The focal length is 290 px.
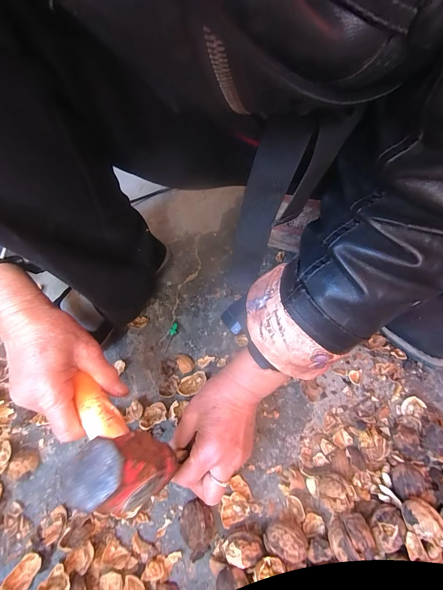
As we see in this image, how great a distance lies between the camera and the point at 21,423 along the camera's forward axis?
0.309 m

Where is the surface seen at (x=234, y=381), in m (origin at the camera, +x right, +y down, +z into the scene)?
(0.012, 0.080, 0.268)

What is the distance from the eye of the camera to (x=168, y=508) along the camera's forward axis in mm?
277

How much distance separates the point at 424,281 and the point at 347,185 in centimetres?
8.0

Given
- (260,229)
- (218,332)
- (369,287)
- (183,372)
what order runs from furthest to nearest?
(218,332) > (183,372) > (260,229) > (369,287)

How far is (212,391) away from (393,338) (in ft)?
0.760

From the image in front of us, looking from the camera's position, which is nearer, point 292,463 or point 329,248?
point 329,248

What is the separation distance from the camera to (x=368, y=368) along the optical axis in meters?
0.344

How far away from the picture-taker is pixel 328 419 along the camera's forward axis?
31.4cm

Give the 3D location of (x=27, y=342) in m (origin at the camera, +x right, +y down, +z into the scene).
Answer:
(-0.154, 0.038, 0.229)

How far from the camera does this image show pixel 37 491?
0.939 feet

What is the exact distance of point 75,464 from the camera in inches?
7.02

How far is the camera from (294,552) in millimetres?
234

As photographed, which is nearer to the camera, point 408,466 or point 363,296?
point 363,296

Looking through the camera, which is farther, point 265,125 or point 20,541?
point 20,541

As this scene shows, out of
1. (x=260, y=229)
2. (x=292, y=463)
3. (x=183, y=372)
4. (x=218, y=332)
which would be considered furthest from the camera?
(x=218, y=332)

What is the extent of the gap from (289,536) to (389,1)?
12.70 inches

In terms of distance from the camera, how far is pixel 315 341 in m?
0.218

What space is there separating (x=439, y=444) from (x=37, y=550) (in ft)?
1.242

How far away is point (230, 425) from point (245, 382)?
0.039m

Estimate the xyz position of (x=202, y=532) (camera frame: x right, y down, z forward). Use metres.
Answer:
(-0.016, 0.203, 0.248)

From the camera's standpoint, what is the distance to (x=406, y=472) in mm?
265

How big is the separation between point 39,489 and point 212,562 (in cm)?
18.0
